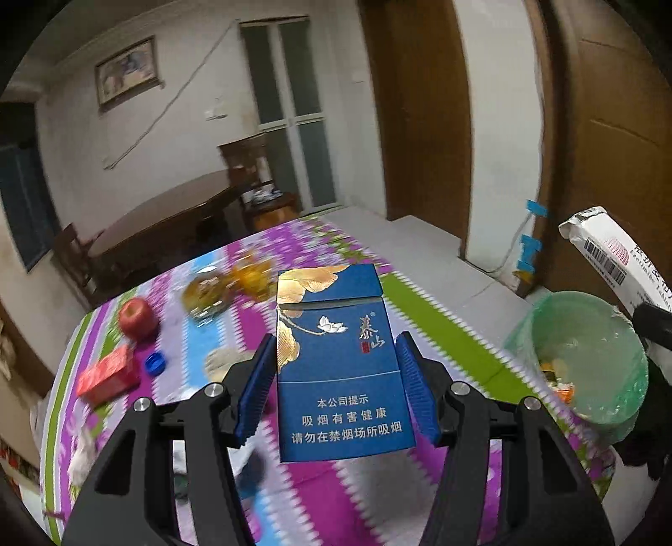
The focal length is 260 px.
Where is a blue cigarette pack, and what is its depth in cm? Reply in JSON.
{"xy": [340, 370], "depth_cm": 10.9}
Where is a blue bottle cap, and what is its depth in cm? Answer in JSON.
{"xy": [154, 363], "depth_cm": 29.7}
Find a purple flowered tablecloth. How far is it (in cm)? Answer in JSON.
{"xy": [420, 307], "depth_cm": 32.9}
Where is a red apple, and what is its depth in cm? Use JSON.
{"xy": [137, 317], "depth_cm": 32.4}
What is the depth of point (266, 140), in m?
2.089
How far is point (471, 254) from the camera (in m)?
1.559
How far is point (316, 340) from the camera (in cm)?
11.8
